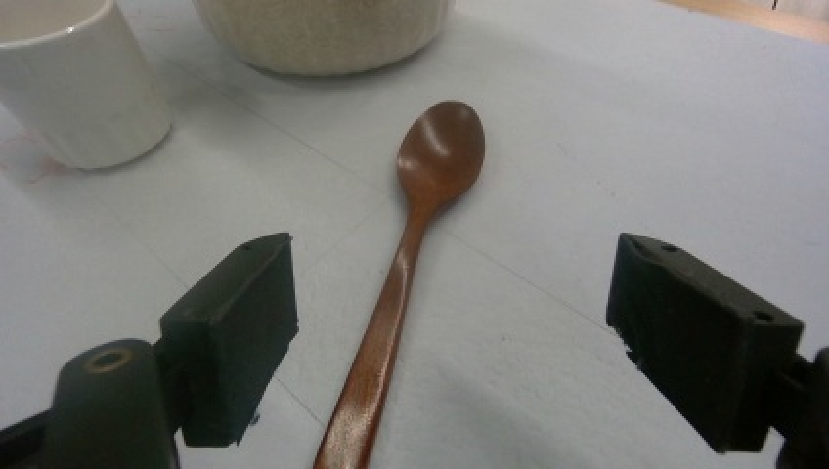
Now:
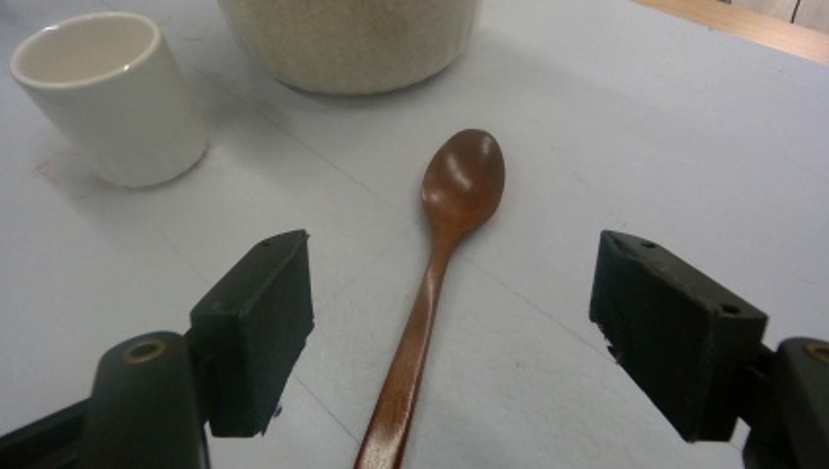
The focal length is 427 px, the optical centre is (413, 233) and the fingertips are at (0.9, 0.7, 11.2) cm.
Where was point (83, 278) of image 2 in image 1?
[28, 265]
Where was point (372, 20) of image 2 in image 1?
out of view
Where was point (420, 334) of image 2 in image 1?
[394, 311]
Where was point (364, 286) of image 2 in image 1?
[334, 262]
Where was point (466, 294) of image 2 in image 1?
[445, 267]
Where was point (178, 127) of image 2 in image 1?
[136, 103]
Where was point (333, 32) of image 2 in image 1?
[300, 1]
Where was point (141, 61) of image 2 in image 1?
[89, 24]
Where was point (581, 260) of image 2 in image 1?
[569, 230]
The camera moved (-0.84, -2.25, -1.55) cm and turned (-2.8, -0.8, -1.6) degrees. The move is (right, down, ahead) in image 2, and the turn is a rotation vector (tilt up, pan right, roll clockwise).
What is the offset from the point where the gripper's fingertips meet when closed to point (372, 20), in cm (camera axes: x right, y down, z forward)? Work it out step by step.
Same point in image 1: out of view, so can't triangulate
Depth by eye ≈ 22.0 cm
Right of the camera = (x - centre x) * depth / focal length = (372 - 413) * 22.0 / 427 = -2.1 cm
Down from the camera = (y - centre y) * depth / focal length = (20 - 233) * 22.0 / 427 = -11.0 cm
From the fingertips = (right, down, depth) - fingertips = (-2.1, -11.0, 22.0) - (0.9, 0.7, 11.2) = (-3.0, -11.7, 10.8) cm
Would the fingertips close on that exact spot? no
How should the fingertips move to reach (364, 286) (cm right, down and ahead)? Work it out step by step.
Same point in image 1: (334, 262)
Lens distortion: small
Without the rotation = (334, 262) rotated by (2.8, 0.8, 1.6) degrees = (340, 239)
Disparity in y = 239 - 286 = -47 px
Pixels from centre = 239 - 233 = 6 px
Depth = (focal length * move down - pixels from centre * move ahead) / disparity = (427 * (-2.25) - 6 * (-1.55)) / (-47) = (-960.75 - (-9.3)) / (-47) = -951.45 / (-47) = 20.2 cm
Right of the camera = (x - centre x) * depth / focal length = (364 - 413) * 20.2 / 427 = -2.3 cm
Down from the camera = (y - centre y) * depth / focal length = (286 - 233) * 20.2 / 427 = 2.5 cm
From the fingertips = (right, down, depth) - fingertips = (-2.3, 2.5, 20.2) - (0.9, 0.7, 11.2) = (-3.2, 1.8, 9.0) cm
Would the fingertips close on that exact spot? no
